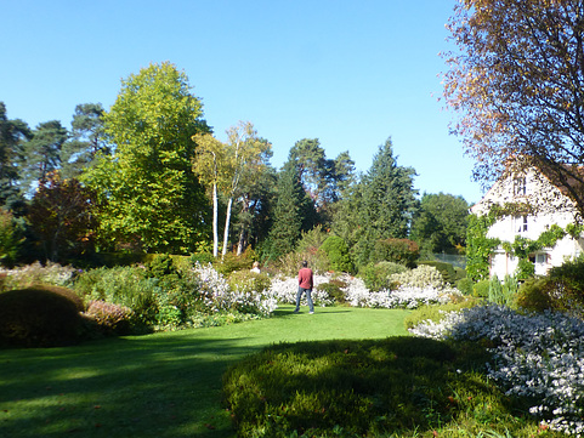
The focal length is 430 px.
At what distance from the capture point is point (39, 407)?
3.95m

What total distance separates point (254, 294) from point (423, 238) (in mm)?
46924

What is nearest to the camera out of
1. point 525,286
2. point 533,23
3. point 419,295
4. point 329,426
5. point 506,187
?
point 329,426

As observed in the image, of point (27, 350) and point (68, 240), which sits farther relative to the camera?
point (68, 240)

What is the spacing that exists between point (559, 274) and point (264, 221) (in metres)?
41.6

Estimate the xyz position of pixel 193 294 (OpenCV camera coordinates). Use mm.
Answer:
(-2425, 1852, 10533)

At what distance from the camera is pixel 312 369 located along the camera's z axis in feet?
15.3

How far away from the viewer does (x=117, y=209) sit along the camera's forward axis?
2568 cm

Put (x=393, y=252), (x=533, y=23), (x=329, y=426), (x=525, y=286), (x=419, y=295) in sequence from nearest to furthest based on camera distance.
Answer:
(x=329, y=426), (x=533, y=23), (x=525, y=286), (x=419, y=295), (x=393, y=252)

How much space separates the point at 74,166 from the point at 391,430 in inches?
1647

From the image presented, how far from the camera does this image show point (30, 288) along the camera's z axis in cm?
737

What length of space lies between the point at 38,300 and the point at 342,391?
5517 millimetres

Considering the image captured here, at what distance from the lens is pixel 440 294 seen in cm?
1698

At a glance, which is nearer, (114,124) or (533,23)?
(533,23)

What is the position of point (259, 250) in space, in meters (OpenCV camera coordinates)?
(-3.44, 3.29, 44.82)

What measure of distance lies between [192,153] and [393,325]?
70.3 ft

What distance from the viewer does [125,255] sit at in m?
21.9

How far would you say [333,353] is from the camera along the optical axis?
17.6ft

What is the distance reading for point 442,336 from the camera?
8044 mm

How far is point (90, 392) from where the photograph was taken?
443cm

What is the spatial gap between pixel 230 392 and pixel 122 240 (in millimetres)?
24188

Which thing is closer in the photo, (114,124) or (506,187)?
(506,187)

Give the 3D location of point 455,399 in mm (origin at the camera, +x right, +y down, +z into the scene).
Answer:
(1667, 1844, 4443)
